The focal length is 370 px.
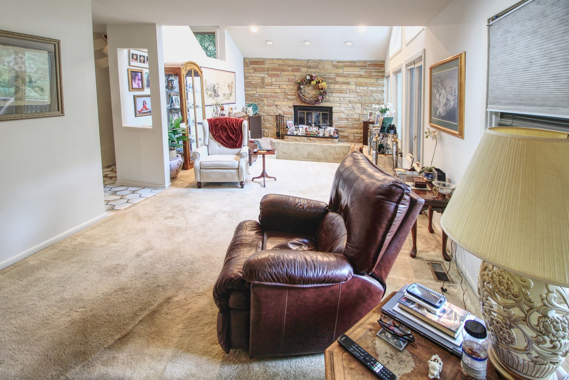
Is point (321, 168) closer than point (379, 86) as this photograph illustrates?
Yes

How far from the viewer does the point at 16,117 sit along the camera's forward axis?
2.99 metres

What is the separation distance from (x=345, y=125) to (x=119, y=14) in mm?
5648

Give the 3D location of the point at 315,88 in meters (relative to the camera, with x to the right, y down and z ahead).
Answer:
(0.72, -2.38, 8.81)

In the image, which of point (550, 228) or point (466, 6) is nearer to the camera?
point (550, 228)

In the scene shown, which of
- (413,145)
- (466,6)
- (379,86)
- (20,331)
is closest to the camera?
(20,331)

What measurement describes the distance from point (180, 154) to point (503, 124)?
5.21 m

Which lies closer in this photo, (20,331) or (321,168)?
(20,331)

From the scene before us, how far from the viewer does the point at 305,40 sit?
316 inches

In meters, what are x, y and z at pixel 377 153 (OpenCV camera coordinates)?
(1.26, -0.50, 5.09)

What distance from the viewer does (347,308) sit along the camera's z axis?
1.85 meters

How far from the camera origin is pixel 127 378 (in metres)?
1.83

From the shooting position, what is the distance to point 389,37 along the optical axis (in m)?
7.55

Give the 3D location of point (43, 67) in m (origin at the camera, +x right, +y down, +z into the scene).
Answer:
(-2.06, -1.05, 3.20)

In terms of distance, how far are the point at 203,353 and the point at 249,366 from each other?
27 centimetres

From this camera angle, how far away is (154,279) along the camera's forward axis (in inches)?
111

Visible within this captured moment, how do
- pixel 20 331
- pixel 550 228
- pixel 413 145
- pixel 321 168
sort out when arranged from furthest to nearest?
pixel 321 168 → pixel 413 145 → pixel 20 331 → pixel 550 228

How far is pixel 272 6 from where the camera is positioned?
374 centimetres

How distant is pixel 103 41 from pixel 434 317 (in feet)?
22.3

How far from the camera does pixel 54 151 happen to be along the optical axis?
339cm

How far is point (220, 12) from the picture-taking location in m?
4.05

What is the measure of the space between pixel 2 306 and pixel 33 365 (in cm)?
77

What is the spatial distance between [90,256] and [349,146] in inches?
245
